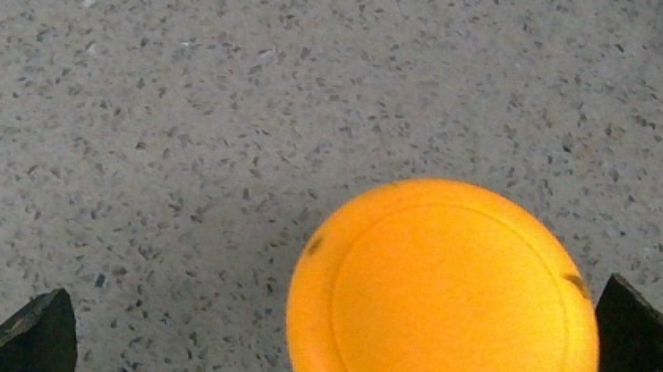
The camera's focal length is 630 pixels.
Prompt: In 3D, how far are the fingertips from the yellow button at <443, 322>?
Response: That's about 2.9 centimeters.

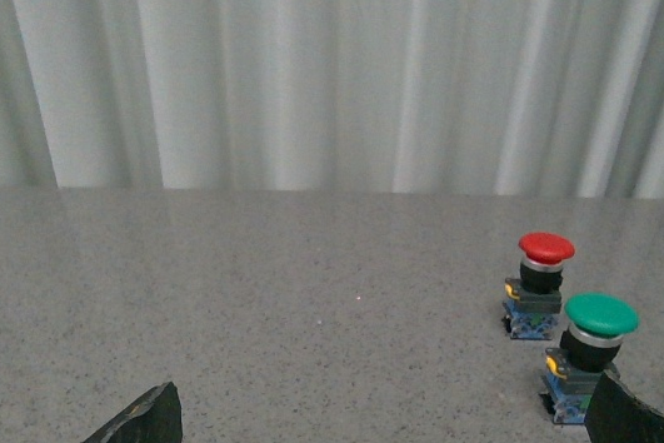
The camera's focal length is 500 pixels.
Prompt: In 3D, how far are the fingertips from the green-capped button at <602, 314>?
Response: That's about 21.9 centimeters.

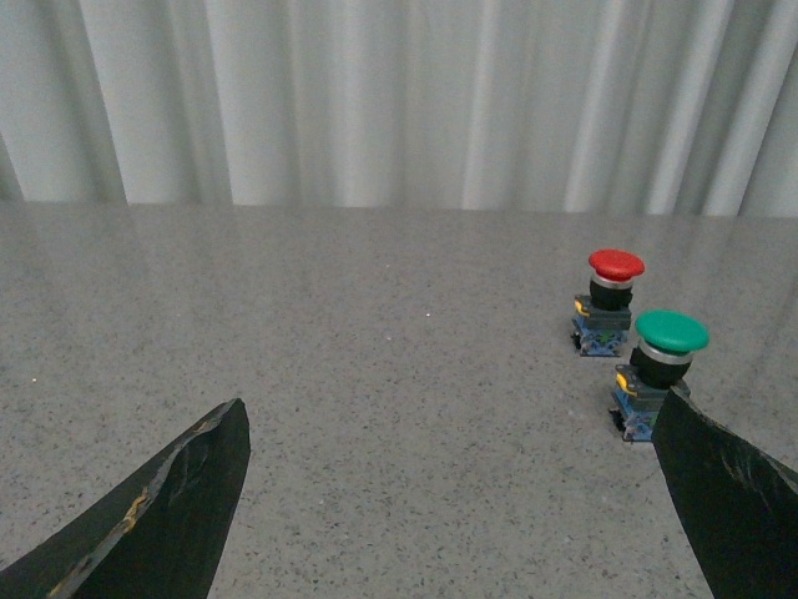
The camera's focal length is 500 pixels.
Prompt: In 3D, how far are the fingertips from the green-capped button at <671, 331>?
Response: That's about 21.9 centimeters.

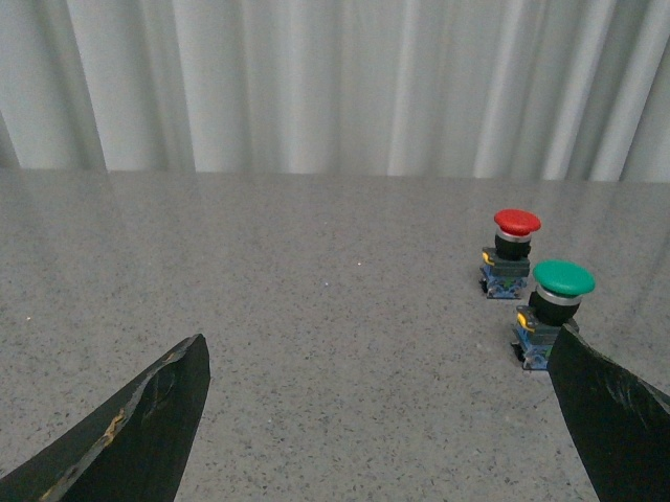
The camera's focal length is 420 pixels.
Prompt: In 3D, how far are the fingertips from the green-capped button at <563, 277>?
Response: That's about 21.9 centimeters.

